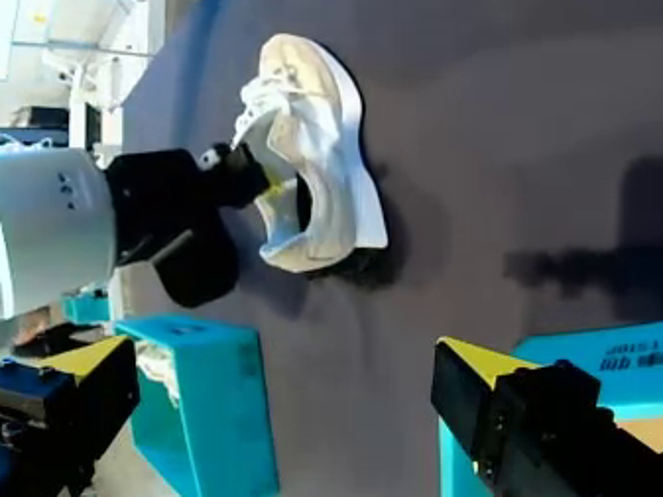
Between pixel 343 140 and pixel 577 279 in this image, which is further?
pixel 343 140

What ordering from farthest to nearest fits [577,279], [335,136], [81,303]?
1. [81,303]
2. [335,136]
3. [577,279]

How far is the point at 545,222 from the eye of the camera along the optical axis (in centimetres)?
30.3

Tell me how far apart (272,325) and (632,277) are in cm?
46.1

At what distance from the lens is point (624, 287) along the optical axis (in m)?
0.257

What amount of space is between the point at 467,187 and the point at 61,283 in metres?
0.320

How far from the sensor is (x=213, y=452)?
544mm

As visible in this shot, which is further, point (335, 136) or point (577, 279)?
point (335, 136)

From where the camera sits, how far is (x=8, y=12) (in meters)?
1.352

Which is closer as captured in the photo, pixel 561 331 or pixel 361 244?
pixel 561 331

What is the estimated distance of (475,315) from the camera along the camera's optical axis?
14.07 inches

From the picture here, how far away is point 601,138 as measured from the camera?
26.0 centimetres

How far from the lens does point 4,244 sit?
159 millimetres

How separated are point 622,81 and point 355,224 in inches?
10.96

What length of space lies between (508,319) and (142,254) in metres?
0.297

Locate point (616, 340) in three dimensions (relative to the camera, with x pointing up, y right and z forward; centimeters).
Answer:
(-7.2, 20.0, 23.6)

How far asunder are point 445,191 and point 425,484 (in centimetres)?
31.6

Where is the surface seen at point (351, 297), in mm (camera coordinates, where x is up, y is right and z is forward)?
(-56, 23, 468)

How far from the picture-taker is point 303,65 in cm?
40.9

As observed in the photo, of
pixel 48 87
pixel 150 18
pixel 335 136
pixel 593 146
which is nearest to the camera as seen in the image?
pixel 593 146

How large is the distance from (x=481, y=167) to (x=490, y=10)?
0.467ft

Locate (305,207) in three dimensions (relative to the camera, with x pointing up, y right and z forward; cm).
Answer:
(4.4, -2.7, 44.1)

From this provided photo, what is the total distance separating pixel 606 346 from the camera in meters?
0.233
